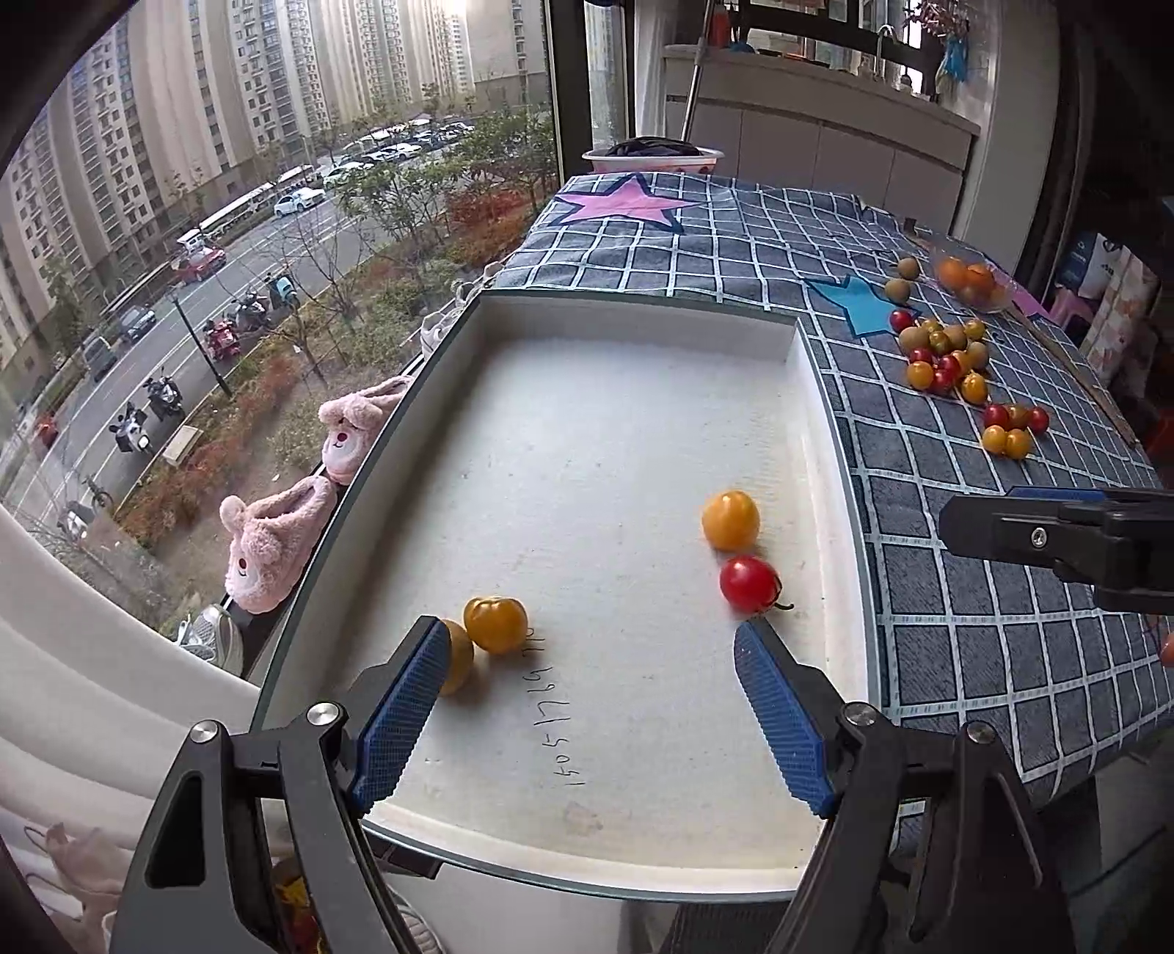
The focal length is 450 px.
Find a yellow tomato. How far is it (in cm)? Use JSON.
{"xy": [731, 514], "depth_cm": 17.4}
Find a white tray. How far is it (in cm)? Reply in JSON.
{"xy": [548, 465], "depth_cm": 21.7}
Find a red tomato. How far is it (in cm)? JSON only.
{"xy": [748, 581], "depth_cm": 15.9}
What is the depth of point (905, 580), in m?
0.175
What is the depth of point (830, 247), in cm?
39.3
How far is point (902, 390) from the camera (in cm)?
25.4
